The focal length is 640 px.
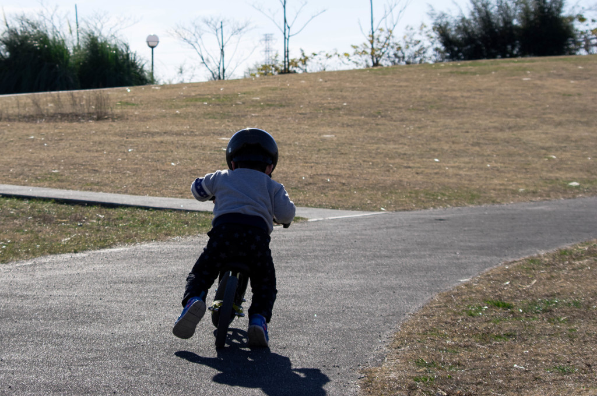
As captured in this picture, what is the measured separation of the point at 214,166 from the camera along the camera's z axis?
14211 mm

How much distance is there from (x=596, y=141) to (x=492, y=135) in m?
3.12

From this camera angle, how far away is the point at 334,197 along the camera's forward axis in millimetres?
11984

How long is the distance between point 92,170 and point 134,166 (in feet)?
2.96

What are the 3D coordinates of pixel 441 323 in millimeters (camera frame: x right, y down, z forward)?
(1058, 933, 4758)

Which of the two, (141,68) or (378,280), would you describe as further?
(141,68)

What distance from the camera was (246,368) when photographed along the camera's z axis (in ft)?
12.6

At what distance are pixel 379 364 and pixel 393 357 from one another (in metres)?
0.13

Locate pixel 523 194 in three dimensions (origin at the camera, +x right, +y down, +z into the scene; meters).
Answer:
(4.70, -0.07, 13.36)

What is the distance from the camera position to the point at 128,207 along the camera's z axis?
9688 millimetres

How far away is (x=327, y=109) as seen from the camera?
23.6 m

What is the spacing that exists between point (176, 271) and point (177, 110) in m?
17.7

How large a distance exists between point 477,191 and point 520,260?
6.37m

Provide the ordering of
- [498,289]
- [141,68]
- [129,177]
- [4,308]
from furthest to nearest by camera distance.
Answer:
[141,68], [129,177], [498,289], [4,308]

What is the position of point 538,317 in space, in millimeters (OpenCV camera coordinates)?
(1782, 888, 4750)

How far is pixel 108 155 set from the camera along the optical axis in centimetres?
1498

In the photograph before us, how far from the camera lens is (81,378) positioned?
3496 mm

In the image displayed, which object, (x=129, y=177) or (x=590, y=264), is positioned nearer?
(x=590, y=264)

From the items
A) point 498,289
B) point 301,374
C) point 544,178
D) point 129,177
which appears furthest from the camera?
point 544,178

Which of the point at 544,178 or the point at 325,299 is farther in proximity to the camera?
the point at 544,178

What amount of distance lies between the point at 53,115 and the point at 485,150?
45.1 feet

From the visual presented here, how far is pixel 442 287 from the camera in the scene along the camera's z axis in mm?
6004

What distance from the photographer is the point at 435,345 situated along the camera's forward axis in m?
4.25
